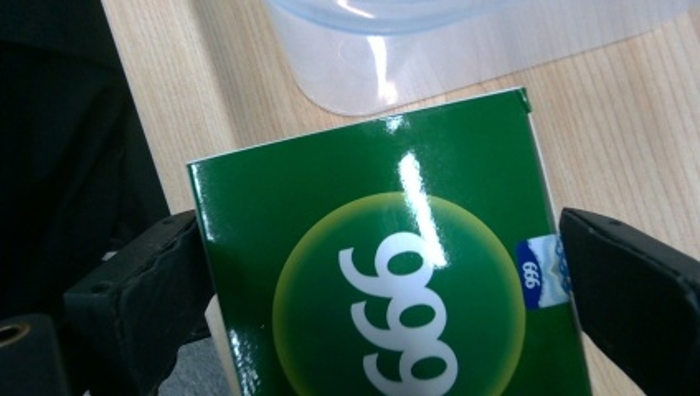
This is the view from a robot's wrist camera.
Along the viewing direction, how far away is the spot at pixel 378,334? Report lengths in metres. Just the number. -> 0.077
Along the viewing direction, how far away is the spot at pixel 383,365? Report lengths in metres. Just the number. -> 0.077
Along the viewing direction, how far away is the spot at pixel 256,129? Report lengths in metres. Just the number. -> 0.151
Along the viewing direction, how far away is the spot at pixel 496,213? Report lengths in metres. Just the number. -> 0.077
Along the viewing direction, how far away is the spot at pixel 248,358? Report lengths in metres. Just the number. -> 0.079
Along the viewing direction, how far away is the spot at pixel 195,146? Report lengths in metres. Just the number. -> 0.150
